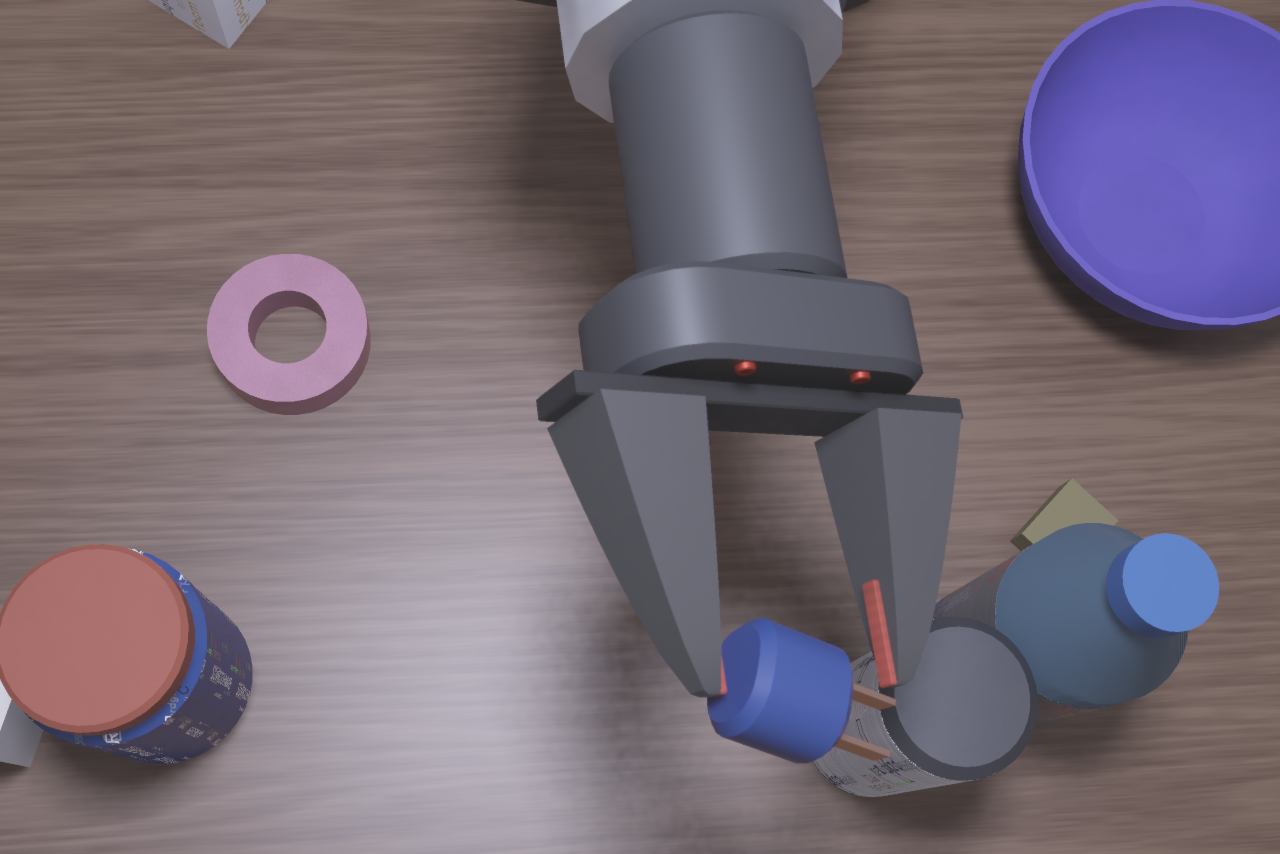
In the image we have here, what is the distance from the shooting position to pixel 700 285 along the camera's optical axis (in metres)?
0.345

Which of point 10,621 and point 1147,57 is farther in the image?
point 1147,57

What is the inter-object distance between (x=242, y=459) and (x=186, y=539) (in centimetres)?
4.0

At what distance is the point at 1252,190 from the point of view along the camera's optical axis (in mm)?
684

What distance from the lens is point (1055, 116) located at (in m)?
0.675

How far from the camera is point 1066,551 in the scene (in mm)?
496

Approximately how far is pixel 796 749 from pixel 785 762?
0.907 feet

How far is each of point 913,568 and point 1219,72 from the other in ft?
1.351

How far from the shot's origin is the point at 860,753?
356mm

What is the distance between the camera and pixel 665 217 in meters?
0.368

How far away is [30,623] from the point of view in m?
0.478

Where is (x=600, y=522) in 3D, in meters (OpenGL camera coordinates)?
(-0.009, -0.022, -0.347)

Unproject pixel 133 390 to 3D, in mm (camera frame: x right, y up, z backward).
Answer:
(-211, 15, -627)

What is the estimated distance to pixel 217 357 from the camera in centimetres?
61.4

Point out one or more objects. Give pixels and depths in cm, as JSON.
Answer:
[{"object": "bowl", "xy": [1161, 163], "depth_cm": 69.6}, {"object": "bottle", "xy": [1094, 612], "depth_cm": 47.4}]

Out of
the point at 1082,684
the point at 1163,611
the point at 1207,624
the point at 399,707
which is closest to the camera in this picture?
the point at 1163,611

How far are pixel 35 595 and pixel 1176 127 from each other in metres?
0.527

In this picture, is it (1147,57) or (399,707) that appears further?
(1147,57)
